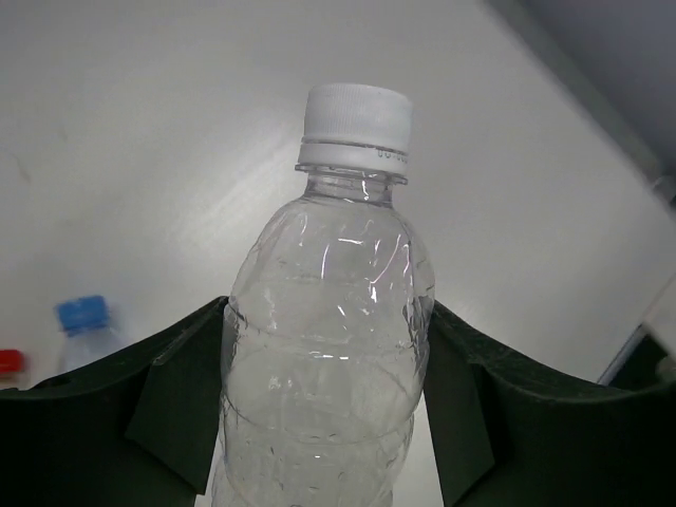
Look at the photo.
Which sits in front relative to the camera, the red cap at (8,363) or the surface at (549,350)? The red cap at (8,363).
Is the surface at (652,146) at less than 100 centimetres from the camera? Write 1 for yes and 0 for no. 1
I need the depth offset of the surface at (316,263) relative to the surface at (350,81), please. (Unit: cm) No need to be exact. -27 centimetres.
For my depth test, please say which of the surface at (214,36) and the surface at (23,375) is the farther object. The surface at (214,36).
